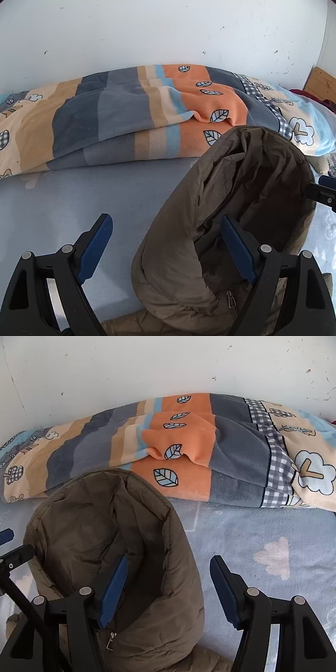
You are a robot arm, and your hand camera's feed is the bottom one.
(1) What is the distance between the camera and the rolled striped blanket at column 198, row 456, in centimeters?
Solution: Somewhere near 32.1 centimeters.
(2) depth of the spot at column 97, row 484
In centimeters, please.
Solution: 17.3 centimeters or so.
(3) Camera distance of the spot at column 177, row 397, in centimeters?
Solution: The spot at column 177, row 397 sits about 54.3 centimeters away.
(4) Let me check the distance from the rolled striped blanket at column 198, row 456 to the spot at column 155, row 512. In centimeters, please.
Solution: Looks like 21.4 centimeters.
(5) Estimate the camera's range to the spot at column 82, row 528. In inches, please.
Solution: Roughly 8.2 inches.
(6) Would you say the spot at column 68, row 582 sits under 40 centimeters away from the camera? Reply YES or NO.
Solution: YES
